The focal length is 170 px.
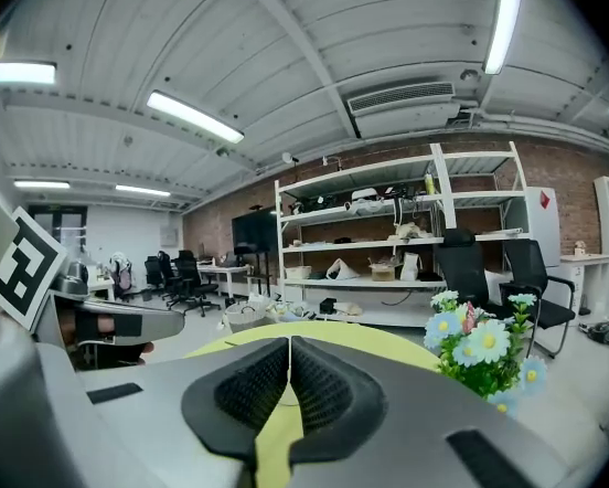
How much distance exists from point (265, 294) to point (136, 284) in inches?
180.25

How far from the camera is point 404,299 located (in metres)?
2.198

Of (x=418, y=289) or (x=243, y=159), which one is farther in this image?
(x=243, y=159)

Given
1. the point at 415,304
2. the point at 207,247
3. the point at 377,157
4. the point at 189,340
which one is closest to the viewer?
the point at 189,340

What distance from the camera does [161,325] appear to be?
0.110 meters

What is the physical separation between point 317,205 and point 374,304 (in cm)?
165.2

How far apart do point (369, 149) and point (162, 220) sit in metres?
6.417

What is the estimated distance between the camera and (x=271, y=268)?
130.30 inches

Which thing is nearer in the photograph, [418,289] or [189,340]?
[189,340]

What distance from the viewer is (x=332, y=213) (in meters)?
2.141

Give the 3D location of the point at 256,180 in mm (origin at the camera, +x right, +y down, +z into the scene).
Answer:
(-1066, -1449, 3575)

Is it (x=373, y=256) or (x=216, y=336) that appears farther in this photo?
(x=373, y=256)

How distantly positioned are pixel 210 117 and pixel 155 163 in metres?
2.338

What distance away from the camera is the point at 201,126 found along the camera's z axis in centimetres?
169.6

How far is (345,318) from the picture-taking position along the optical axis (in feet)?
6.358

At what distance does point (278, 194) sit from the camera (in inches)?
96.27

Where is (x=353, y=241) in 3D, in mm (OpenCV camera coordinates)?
(777, -47, 2610)

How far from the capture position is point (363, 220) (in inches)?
100.43

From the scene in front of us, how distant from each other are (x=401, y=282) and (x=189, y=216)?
6.380 m

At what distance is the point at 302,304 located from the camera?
92.30 inches

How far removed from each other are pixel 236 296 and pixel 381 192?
3.737m

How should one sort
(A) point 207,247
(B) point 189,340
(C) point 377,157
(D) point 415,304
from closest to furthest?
(B) point 189,340
(D) point 415,304
(C) point 377,157
(A) point 207,247

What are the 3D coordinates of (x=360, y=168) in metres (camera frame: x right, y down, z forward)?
(0.688, -0.927, 1.936)
